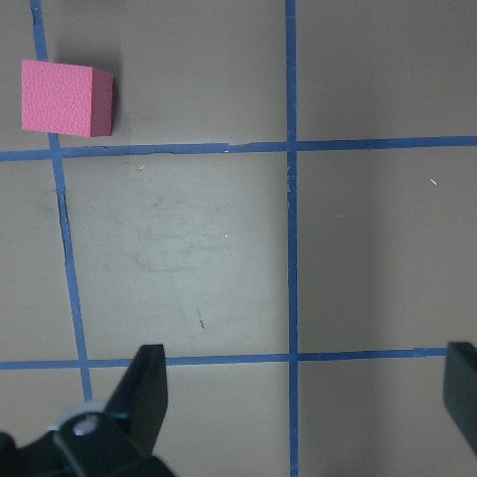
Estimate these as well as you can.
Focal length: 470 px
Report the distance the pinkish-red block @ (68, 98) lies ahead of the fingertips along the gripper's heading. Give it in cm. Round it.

~27 centimetres

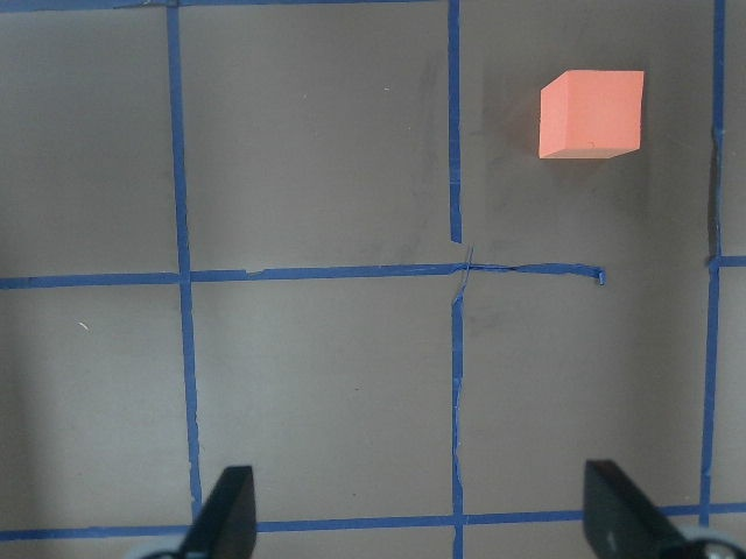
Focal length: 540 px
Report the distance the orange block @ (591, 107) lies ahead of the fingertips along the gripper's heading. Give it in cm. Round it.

~28 centimetres

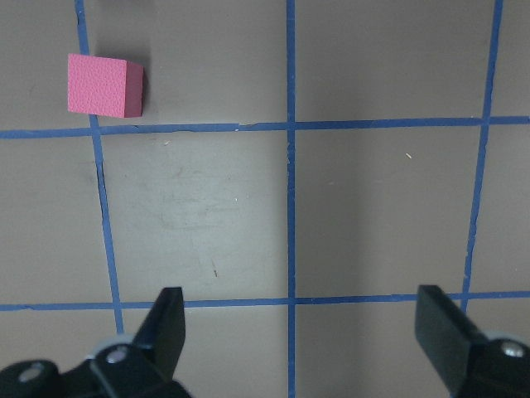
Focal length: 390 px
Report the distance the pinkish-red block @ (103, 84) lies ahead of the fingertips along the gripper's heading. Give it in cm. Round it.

~27 centimetres

